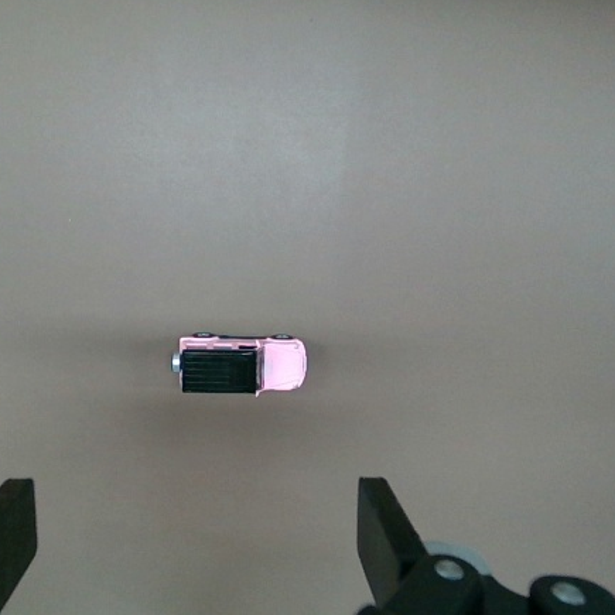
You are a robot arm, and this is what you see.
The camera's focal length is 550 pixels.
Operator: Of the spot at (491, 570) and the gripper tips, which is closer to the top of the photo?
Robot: the gripper tips
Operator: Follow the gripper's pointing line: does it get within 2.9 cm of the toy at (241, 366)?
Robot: nope
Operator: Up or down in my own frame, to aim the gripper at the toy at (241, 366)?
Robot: down
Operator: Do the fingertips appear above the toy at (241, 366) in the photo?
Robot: nope
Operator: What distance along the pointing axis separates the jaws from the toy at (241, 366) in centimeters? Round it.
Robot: around 35 cm
